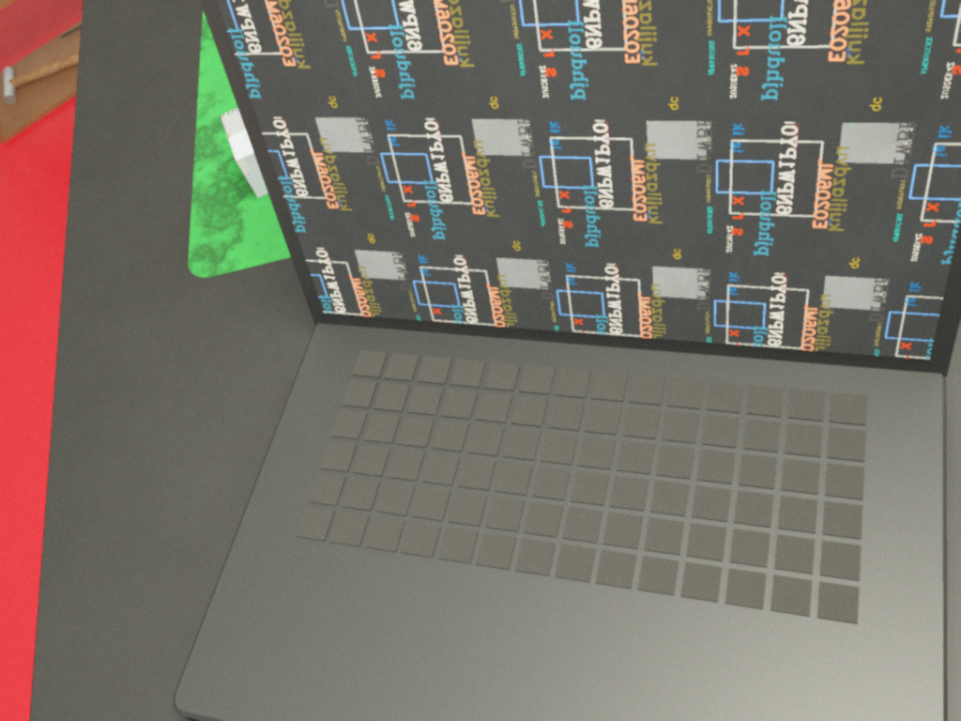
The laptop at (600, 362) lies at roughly 504 mm from the camera.
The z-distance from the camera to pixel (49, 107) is 2241 mm.
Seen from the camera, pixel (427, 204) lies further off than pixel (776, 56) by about 99 mm.
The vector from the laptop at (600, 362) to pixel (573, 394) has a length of 23 mm.
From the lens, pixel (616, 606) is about 434 mm away.
